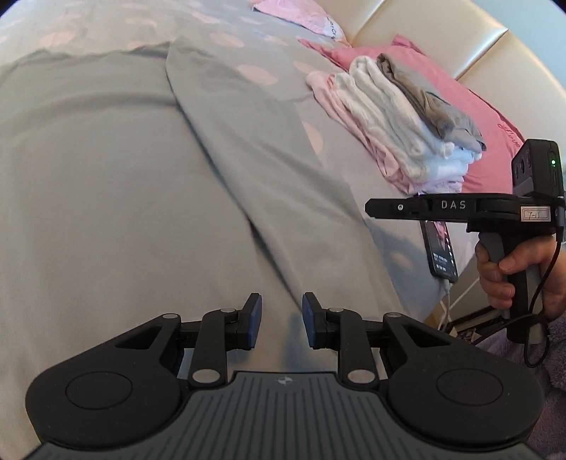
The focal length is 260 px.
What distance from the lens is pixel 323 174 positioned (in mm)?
295

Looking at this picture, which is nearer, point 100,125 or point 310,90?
point 100,125

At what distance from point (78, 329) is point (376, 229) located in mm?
308

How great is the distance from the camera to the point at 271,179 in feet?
0.815

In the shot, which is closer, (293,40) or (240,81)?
(240,81)

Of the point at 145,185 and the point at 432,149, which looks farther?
the point at 432,149

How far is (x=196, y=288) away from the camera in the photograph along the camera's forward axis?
16.7cm

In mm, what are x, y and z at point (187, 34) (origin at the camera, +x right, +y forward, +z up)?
(-177, 353, 368)

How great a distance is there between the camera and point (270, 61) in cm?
41.7

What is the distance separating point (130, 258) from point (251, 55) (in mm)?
429

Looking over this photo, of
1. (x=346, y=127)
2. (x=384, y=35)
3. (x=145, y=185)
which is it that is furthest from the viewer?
(x=384, y=35)

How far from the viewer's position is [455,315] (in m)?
0.967

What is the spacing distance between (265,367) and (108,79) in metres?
0.330

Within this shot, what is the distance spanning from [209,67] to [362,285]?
1.069ft

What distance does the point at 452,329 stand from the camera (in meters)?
0.918

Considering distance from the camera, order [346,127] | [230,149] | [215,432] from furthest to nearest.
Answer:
[346,127], [230,149], [215,432]

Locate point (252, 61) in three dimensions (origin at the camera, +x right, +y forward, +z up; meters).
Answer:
(-0.056, 0.387, 0.306)

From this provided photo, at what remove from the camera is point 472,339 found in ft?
2.678

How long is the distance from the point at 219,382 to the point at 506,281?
0.829 feet

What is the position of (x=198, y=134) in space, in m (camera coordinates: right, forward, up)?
(-0.083, 0.232, 0.098)

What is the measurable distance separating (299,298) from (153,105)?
236mm

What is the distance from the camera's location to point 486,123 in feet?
1.708

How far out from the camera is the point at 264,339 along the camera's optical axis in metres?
0.175
